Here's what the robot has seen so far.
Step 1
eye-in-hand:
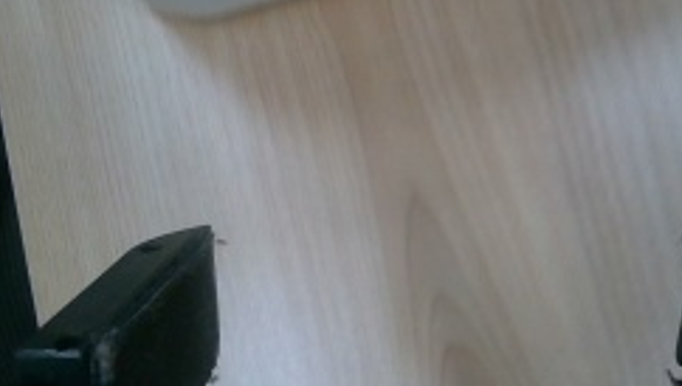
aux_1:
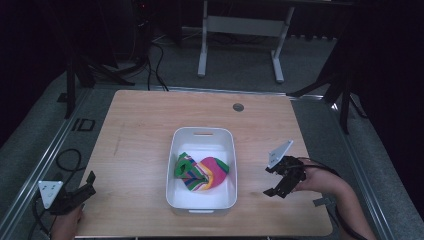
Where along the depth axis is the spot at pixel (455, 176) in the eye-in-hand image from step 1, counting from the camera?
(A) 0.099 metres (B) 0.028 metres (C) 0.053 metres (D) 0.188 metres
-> (D)
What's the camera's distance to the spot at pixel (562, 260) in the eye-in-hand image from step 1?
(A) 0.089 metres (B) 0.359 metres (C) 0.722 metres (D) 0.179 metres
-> (D)
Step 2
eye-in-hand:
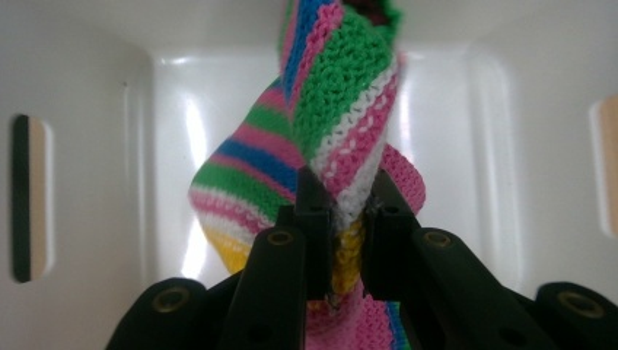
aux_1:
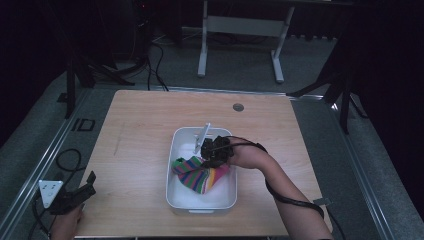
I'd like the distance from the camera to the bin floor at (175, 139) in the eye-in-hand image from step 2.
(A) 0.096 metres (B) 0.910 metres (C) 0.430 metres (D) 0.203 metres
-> (D)
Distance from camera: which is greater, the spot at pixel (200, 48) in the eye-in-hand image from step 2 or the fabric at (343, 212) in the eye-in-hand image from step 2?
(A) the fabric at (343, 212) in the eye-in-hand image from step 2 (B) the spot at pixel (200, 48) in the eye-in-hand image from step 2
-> (B)
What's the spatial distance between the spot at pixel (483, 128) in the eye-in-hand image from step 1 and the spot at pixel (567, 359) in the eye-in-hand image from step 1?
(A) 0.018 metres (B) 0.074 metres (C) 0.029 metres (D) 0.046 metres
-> (B)
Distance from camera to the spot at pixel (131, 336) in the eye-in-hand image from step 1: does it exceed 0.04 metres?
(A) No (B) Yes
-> (B)
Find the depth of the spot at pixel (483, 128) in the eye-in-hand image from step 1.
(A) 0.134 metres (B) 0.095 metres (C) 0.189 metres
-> (C)
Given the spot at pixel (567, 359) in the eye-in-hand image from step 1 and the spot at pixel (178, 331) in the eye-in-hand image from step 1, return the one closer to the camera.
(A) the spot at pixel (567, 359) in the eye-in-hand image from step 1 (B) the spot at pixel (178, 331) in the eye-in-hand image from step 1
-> (B)
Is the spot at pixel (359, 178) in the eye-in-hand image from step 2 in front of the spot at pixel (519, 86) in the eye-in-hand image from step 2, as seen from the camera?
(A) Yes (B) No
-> (A)
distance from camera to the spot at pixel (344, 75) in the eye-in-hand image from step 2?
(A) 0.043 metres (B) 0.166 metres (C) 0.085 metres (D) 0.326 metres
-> (C)
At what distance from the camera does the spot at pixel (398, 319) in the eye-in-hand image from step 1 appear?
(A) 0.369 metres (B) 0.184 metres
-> (B)
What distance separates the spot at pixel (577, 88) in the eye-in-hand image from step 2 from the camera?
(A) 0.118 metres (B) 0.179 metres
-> (B)
